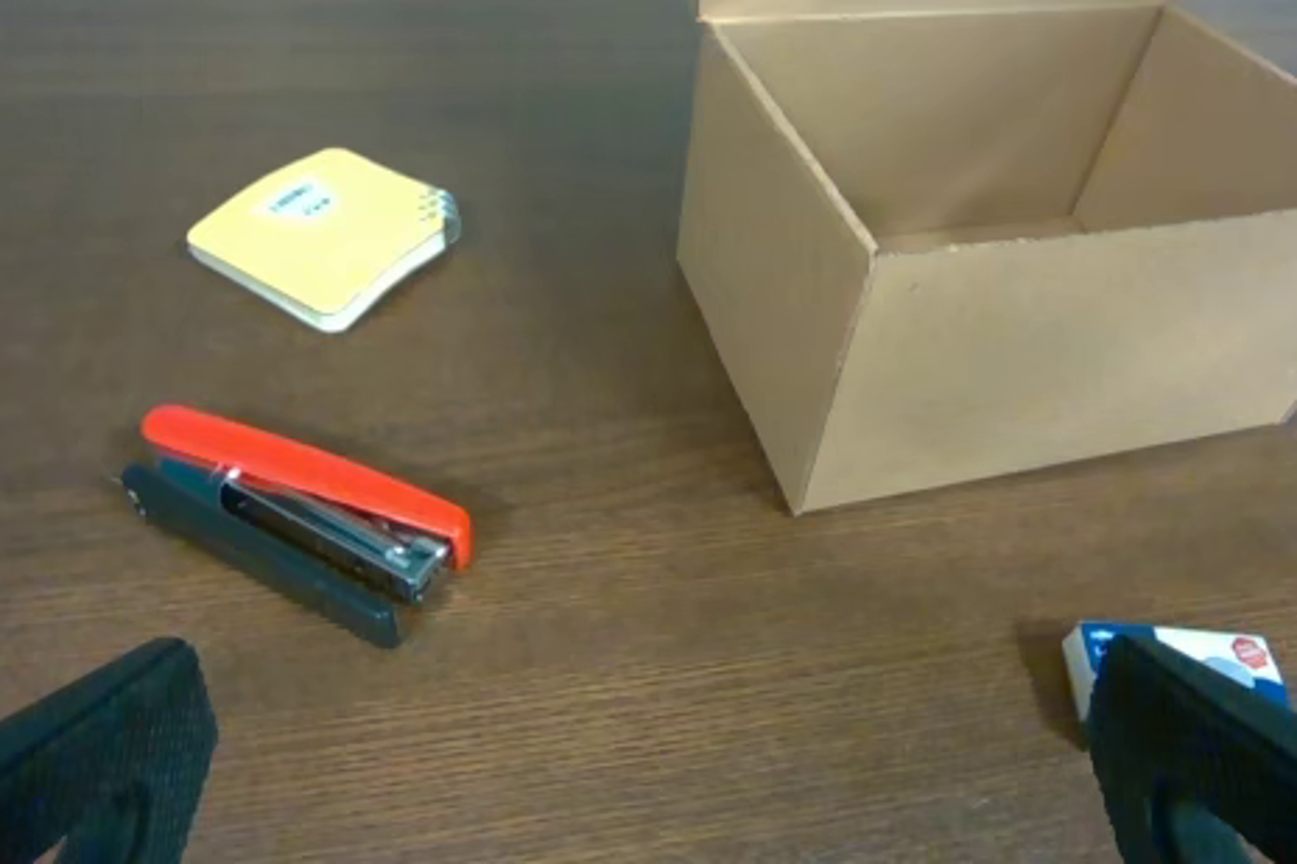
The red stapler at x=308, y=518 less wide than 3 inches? Yep
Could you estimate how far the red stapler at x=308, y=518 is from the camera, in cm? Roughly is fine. About 25 centimeters
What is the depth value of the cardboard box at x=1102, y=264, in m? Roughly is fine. About 0.24 meters
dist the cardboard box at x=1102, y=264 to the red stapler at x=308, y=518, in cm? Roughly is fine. About 22 centimeters
